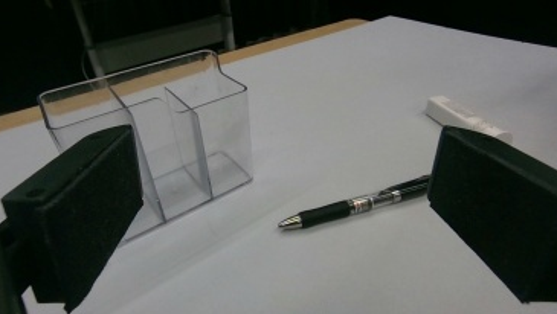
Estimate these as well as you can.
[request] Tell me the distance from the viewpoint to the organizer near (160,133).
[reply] 8.4 in.
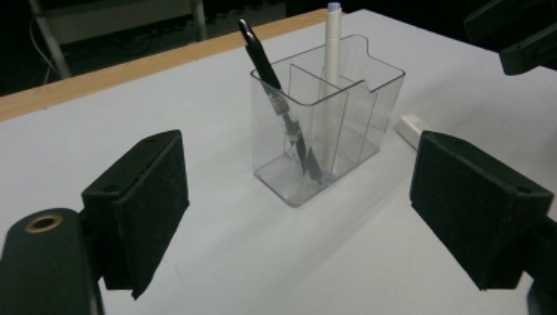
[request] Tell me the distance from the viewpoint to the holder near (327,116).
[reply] 8.9 in.
